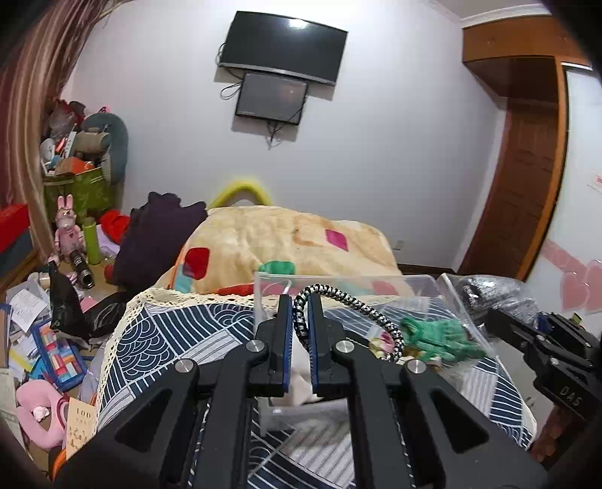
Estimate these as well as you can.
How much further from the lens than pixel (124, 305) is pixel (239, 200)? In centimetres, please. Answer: about 99.5 centimeters
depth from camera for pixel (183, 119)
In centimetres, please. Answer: about 117.2 centimeters
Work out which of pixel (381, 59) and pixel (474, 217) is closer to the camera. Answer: pixel (381, 59)
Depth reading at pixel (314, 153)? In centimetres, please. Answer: about 142.3 centimeters
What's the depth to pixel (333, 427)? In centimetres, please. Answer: about 16.9 centimeters
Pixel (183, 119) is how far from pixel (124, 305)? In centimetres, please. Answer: about 121.7 centimeters
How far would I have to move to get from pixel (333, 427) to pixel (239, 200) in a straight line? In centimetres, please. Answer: about 143.6 centimeters
